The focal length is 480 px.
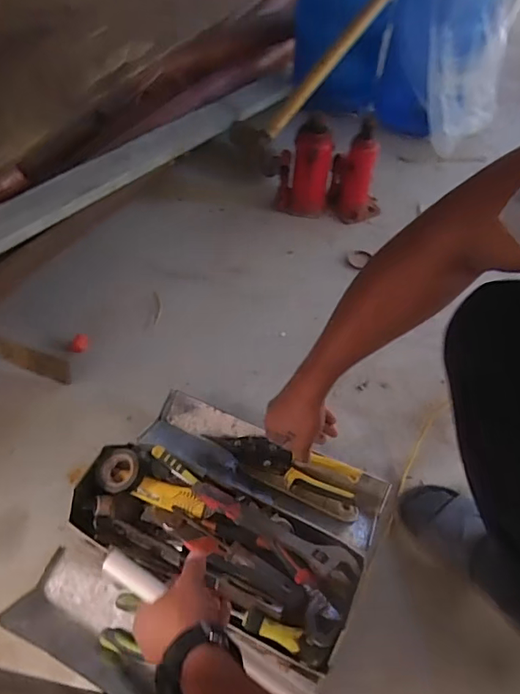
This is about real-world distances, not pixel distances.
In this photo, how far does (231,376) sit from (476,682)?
0.55m

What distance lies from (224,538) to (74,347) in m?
0.47

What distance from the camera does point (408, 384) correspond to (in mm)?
854

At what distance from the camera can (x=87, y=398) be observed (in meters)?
0.80

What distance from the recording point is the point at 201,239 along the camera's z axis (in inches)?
41.28

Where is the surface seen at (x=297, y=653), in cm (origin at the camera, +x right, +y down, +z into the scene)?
(4.2, 34.2, 52.6)

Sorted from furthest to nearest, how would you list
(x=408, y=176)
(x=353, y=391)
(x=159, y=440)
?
(x=408, y=176) > (x=353, y=391) > (x=159, y=440)

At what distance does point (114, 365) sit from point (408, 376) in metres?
0.53

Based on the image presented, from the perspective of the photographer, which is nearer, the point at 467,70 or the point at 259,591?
the point at 259,591

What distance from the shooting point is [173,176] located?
110.9 cm

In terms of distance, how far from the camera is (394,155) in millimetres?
1335

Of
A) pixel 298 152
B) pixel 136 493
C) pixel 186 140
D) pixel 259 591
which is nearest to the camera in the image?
pixel 259 591

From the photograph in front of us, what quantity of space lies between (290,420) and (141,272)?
556mm

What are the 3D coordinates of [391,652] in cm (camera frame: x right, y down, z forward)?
(16.9, 39.1, 60.2)

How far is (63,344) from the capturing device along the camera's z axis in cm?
87.4

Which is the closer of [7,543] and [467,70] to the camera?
[7,543]

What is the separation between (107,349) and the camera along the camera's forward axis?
2.930 feet

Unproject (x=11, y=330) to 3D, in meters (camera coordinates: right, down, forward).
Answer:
(-0.427, -0.029, 0.837)

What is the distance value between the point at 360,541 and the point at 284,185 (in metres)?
0.82

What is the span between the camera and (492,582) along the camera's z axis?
0.56 m

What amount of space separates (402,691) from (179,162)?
3.553 ft

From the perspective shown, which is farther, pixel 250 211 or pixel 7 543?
pixel 250 211

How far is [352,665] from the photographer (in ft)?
1.93
